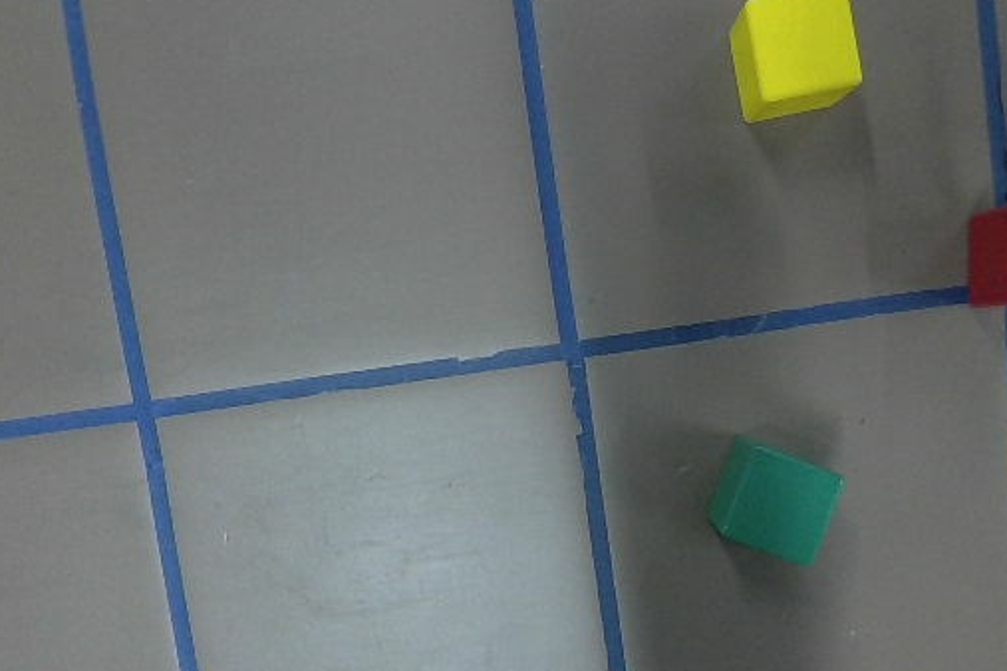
To push the red block at (x=1002, y=231) toward the yellow cube at (x=793, y=42), which side of the red block at (x=1002, y=231) does my hand go on, left or right, from the camera's view?
Answer:
right
If the photo were mistakenly rotated 180 degrees and then flipped top-to-bottom, which side of centre would the yellow cube at (x=793, y=42) be on, right or left?
Answer:
left
If the photo were a map with north at the top, would the red block at (x=1002, y=231) be south of the yellow cube at (x=793, y=42)?
Answer:
yes
With sorted(objs, key=lambda o: -o.x), would the red block at (x=1002, y=231) appear before or after a detection at the image's centre column?
Answer:
before
If you crop this photo a little at a time from the top edge, which of the yellow cube at (x=793, y=42) or the red block at (x=1002, y=231) gets cut off first?
Answer:
the yellow cube
